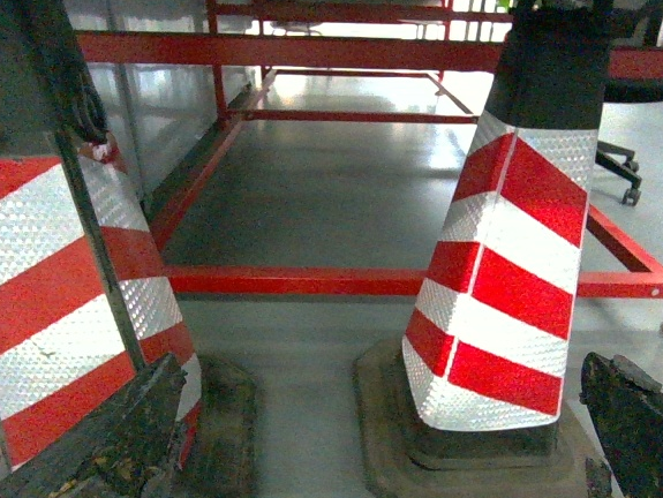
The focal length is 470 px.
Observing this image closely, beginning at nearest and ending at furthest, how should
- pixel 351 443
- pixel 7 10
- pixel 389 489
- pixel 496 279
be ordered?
pixel 7 10 → pixel 496 279 → pixel 389 489 → pixel 351 443

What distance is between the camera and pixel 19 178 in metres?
0.41

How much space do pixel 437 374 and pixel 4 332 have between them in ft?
1.63

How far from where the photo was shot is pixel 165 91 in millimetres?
1516

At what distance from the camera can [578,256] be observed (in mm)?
549

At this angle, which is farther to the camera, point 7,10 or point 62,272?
point 62,272

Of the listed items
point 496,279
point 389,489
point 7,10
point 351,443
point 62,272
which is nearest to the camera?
point 7,10

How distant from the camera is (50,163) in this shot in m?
0.41

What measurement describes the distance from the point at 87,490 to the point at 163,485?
0.03 m

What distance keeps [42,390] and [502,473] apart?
600 mm

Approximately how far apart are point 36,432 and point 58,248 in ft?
0.68

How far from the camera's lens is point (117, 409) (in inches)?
3.21

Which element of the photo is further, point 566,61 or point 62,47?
point 566,61

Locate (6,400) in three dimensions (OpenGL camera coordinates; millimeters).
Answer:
(-331, -155, -474)

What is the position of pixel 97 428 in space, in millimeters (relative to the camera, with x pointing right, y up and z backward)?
(-39, -30, -76)

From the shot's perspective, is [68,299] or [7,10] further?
[68,299]

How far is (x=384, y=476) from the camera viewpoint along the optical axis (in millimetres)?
650

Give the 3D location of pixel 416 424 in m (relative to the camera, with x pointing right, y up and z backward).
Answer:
(0.125, -0.259, -0.673)

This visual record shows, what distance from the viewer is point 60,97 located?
397 millimetres

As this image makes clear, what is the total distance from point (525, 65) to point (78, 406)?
0.58 m

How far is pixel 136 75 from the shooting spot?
4.218ft

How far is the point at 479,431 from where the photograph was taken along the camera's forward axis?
64.1cm

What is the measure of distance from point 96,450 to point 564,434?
2.652 ft
